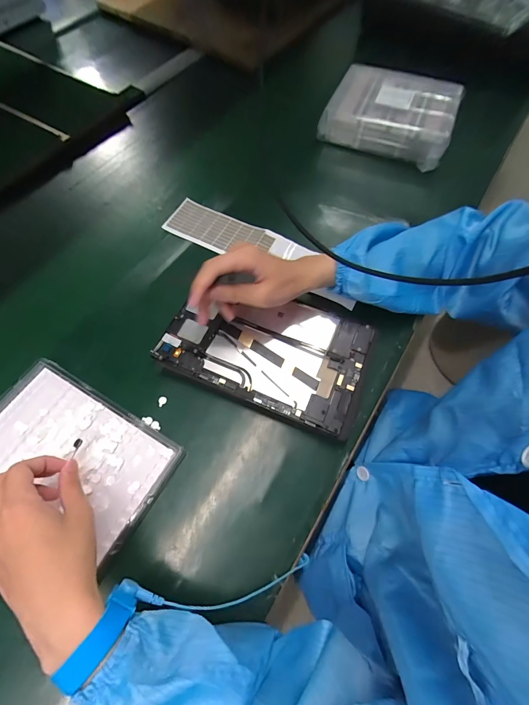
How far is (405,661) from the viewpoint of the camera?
0.787 ft

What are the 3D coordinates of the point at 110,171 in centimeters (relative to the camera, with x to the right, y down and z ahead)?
(-27.4, -32.3, 56.1)

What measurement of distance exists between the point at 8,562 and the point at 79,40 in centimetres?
109.0

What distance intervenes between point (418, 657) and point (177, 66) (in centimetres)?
104.3

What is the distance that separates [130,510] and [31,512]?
0.094 metres

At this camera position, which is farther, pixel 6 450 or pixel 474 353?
pixel 474 353

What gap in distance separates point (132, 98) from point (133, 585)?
830 millimetres

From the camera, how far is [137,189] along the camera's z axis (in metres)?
0.541

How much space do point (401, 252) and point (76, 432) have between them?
1.419 ft

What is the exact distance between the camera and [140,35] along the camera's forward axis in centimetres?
76.6

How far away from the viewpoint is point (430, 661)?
23.6 centimetres

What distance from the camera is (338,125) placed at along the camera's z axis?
0.561 meters

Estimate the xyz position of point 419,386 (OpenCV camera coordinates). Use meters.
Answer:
(0.589, 0.131, 1.199)

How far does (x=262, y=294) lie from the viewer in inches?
13.38

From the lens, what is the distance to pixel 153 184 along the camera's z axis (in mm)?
548

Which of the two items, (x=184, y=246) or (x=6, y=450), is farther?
(x=184, y=246)

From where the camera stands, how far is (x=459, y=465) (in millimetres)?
309

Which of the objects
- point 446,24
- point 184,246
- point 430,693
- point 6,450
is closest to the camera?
point 430,693

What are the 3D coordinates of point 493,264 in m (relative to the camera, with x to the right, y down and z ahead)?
(0.256, -0.099, 0.351)

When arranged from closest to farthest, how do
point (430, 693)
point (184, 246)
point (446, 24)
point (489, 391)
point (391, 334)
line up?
point (430, 693)
point (489, 391)
point (391, 334)
point (184, 246)
point (446, 24)

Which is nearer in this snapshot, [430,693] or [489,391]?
[430,693]

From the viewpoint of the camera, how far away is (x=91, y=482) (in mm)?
332

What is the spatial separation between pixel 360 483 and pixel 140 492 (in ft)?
0.964
